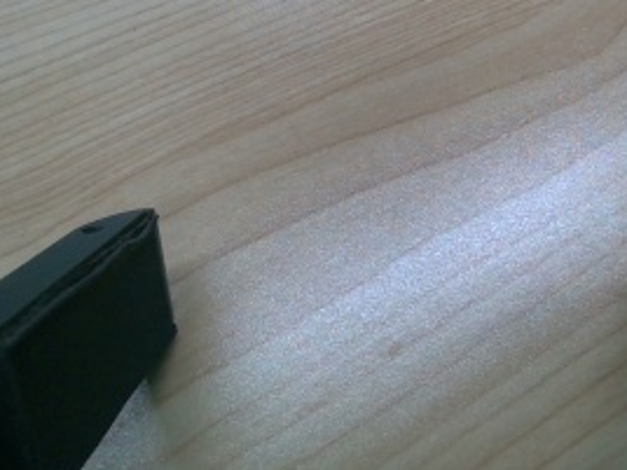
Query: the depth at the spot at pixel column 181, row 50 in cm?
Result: 12.8 cm.
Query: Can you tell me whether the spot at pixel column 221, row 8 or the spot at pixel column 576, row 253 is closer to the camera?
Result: The spot at pixel column 576, row 253.
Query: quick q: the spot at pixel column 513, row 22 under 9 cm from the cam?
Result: No.
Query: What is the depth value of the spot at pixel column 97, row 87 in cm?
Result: 12.6 cm.
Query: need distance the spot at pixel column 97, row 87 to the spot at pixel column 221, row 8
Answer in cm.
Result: 3.6 cm.
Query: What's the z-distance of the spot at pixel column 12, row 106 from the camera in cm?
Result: 12.7 cm.
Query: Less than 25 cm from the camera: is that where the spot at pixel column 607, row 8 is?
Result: Yes.
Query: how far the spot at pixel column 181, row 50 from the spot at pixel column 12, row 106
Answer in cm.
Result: 4.0 cm.
